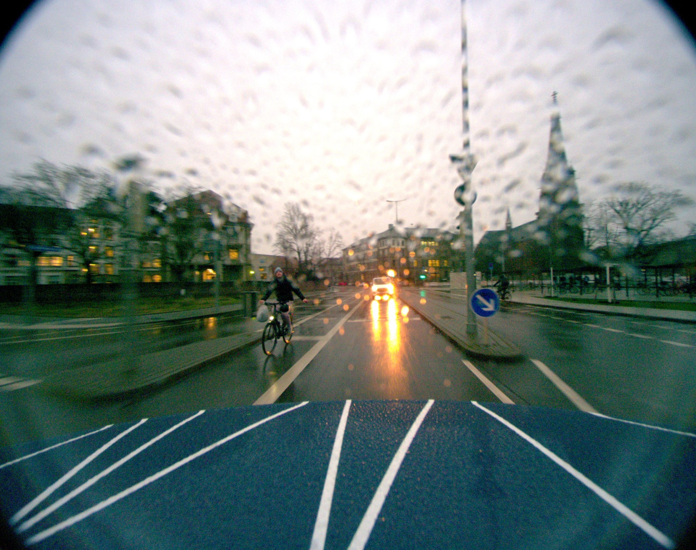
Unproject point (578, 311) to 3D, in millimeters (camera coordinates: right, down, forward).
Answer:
(10452, 1541, 11159)

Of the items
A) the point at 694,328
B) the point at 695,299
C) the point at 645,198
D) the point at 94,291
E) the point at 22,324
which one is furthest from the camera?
the point at 645,198

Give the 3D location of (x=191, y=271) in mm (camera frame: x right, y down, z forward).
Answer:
(-26614, -962, 41076)

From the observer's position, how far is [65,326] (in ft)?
36.0

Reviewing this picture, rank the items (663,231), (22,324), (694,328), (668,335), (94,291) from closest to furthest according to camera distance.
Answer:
(668,335)
(694,328)
(22,324)
(94,291)
(663,231)

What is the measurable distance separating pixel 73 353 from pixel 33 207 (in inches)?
1080

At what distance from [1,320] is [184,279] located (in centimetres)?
2982

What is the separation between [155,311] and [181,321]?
176 inches

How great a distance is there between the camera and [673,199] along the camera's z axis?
144 feet

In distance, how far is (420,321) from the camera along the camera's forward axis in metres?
9.47

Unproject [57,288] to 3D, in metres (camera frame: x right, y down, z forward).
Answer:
(-40.11, 1.47, 33.55)

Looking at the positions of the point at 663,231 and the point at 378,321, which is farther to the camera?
the point at 663,231

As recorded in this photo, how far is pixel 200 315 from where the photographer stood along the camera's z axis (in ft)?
47.6

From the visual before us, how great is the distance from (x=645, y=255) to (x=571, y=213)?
15849 millimetres

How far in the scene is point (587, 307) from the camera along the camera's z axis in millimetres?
12465

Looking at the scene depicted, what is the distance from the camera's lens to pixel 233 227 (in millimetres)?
51509

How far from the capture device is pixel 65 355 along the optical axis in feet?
20.8

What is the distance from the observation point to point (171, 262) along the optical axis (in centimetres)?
4630

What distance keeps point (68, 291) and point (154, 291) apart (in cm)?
989

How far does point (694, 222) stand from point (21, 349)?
82278 millimetres

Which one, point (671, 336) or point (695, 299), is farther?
point (695, 299)

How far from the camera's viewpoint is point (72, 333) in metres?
9.76

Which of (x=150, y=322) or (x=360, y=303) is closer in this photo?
(x=150, y=322)
